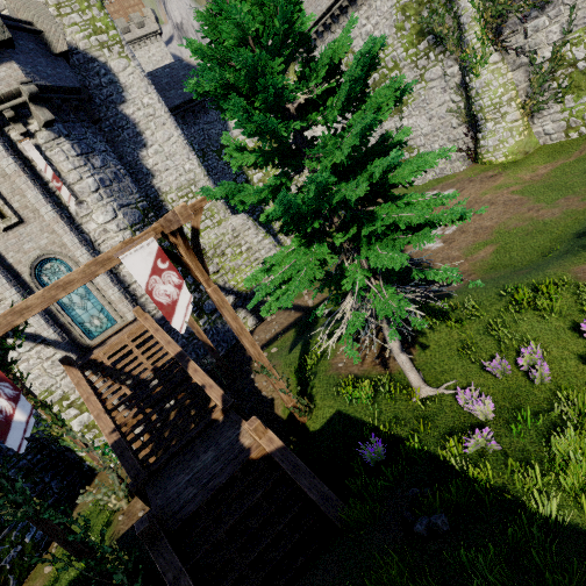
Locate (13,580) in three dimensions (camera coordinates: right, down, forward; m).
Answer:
(-9.92, 10.24, 12.64)

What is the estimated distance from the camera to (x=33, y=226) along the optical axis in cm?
1548

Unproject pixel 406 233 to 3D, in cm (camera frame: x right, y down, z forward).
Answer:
(214, -109, 706)

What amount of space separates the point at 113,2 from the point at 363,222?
71417 mm

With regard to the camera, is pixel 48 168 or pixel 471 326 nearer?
pixel 471 326

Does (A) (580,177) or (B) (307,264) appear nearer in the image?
(B) (307,264)

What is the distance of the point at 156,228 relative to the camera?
856cm

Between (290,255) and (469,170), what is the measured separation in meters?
20.6

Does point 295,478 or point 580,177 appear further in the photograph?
point 580,177

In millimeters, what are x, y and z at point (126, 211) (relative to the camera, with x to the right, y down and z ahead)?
(-7610, -3654, 17652)

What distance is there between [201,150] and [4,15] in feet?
51.1

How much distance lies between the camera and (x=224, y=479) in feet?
26.5

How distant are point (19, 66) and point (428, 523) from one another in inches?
778

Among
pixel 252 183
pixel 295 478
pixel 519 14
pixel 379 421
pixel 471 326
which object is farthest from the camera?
pixel 252 183

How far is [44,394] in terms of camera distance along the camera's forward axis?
15.7m

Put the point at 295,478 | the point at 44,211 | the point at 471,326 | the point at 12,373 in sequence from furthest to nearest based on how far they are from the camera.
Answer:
the point at 44,211, the point at 12,373, the point at 471,326, the point at 295,478

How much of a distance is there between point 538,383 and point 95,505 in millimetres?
16532

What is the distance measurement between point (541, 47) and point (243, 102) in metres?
21.6

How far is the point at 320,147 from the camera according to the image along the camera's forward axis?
7.59 meters

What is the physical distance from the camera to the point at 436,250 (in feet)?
60.6

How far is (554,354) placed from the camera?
874 cm

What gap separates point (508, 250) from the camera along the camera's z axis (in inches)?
610

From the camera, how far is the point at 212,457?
30.3 feet
